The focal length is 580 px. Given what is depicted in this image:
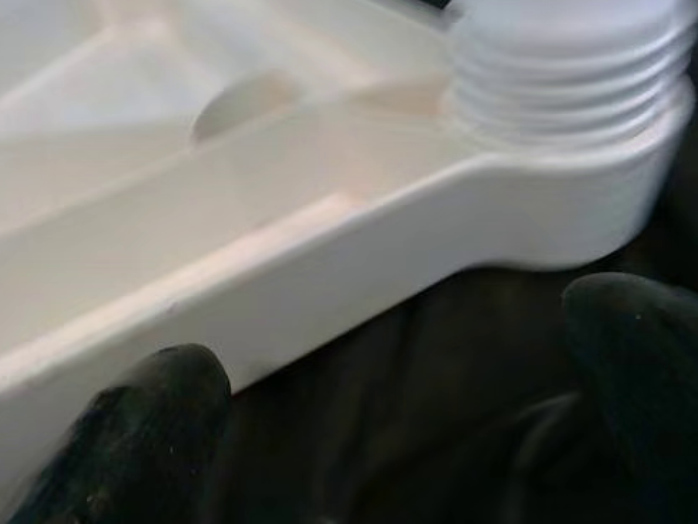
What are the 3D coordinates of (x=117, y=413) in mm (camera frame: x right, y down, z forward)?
(-28, 18, 69)

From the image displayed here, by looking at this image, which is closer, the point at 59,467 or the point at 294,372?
the point at 59,467

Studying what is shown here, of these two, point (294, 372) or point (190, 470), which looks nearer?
point (190, 470)

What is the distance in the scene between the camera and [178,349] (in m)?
0.091

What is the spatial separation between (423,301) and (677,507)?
0.098 metres

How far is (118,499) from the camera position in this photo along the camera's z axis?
2.53 inches

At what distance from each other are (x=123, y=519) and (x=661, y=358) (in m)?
0.068

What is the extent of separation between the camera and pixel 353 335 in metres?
0.162

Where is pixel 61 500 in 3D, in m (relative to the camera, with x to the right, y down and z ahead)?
(-0.030, 0.025, 0.059)

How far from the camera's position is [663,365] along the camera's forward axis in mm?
73

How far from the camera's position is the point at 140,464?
0.068m

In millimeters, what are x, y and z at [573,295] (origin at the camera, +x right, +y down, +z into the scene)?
(39, 6, 101)

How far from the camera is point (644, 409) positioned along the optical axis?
76mm

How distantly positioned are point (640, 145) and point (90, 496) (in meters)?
0.142

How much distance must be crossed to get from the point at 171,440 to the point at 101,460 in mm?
10

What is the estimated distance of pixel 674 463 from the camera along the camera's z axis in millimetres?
70

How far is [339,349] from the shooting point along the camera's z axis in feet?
0.524

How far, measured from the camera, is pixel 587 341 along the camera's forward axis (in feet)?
0.307

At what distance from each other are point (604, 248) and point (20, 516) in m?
0.151
